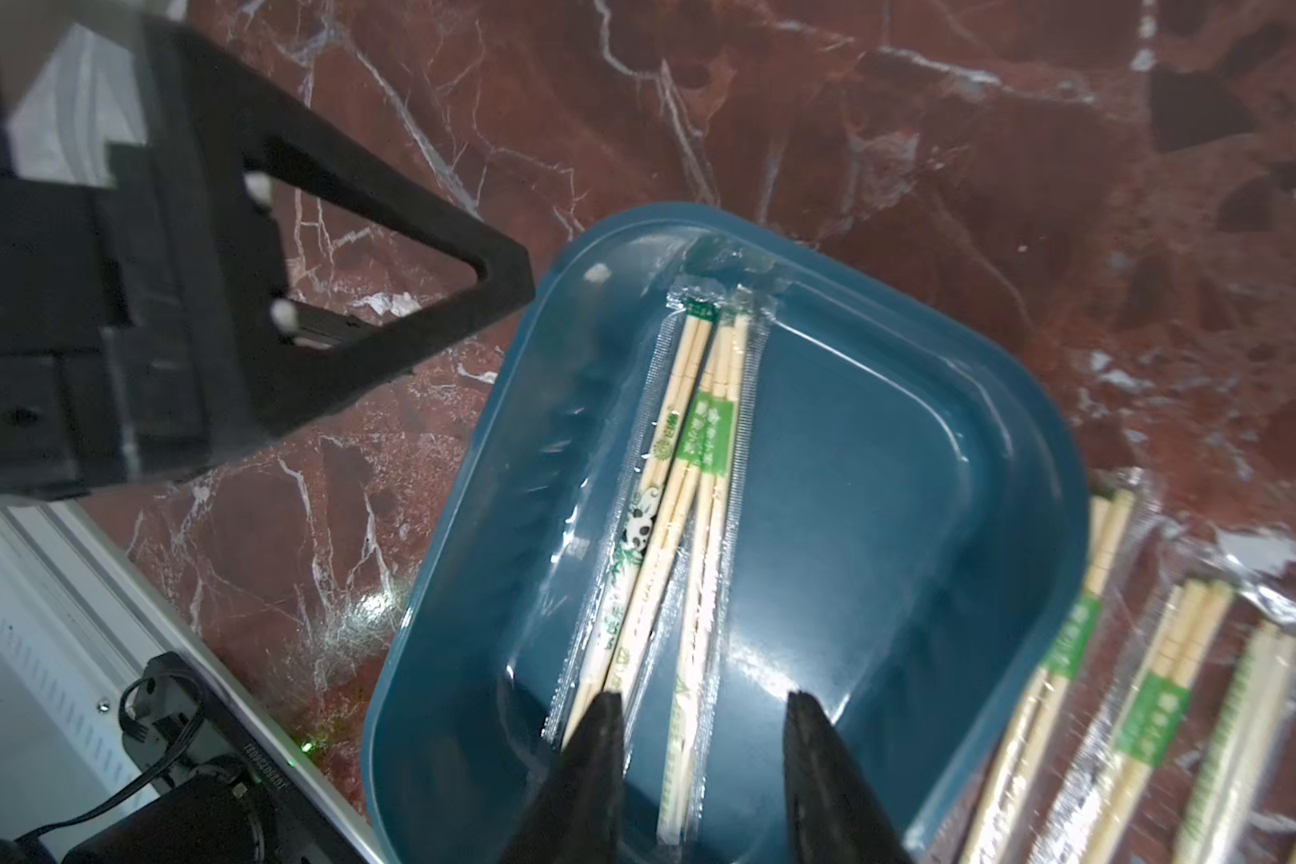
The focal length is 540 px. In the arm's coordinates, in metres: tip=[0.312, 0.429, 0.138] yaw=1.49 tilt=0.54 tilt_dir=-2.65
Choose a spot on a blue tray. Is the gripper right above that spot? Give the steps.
Blue tray: pixel (911, 531)
Going straight down, the gripper lands at: (800, 543)
Gap right in the picture ~ 0.040 m
Gap up in the picture ~ 0.007 m
Picture right, in the arm's axes = (cos(yaw), sin(yaw)) = (cos(1.49), sin(1.49)) = (0.081, 0.997)
Picture up, in the arm's axes = (-sin(yaw), cos(yaw)) = (-0.997, 0.081)
Move = gap right * picture right + gap up * picture up = 0.040 * (0.081, 0.997) + 0.007 * (-0.997, 0.081) = (-0.004, 0.040) m
New position = tip + move = (0.312, 0.429) + (-0.004, 0.040) = (0.308, 0.469) m
Distance to move = sqrt((-0.004)**2 + 0.040**2) = 0.040 m
Lined up (within 0.02 m)? 0.040 >= 0.02, so no
